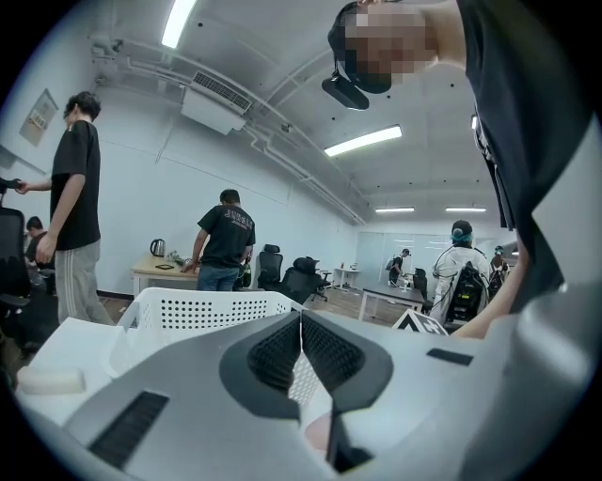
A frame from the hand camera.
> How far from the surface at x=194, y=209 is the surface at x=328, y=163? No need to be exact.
approx. 357 centimeters
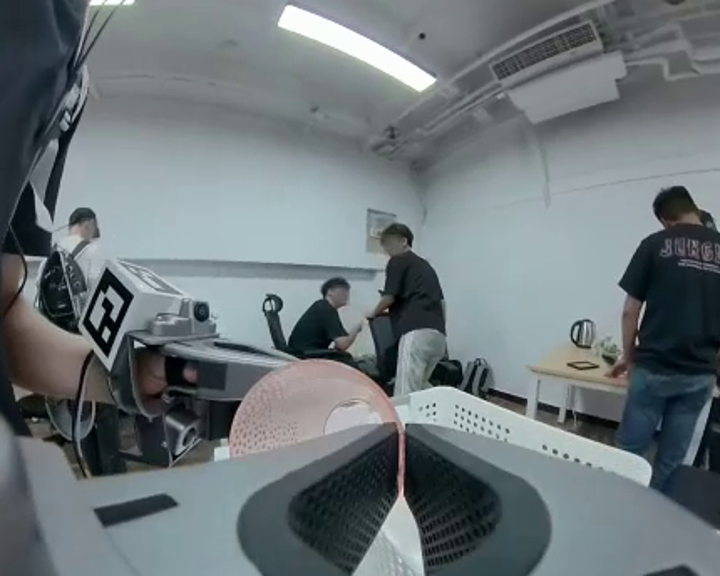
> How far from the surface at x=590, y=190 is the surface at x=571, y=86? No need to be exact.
approx. 95 centimeters
